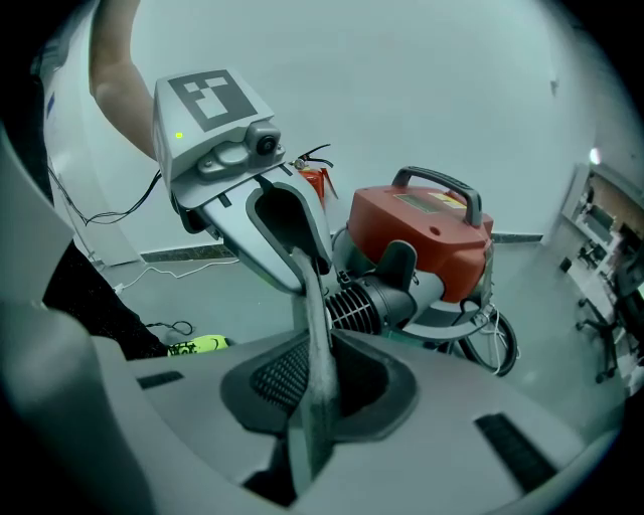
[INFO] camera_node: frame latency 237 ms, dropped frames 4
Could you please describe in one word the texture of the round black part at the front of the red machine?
Ribbed
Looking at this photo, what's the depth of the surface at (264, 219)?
0.16 m.
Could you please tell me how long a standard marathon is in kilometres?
A standard marathon is about 42.2 kilometres long.
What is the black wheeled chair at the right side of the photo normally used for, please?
Sitting at a desk
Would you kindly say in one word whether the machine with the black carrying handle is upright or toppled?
Upright
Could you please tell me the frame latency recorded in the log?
The frame latency recorded in the log is 237 ms.
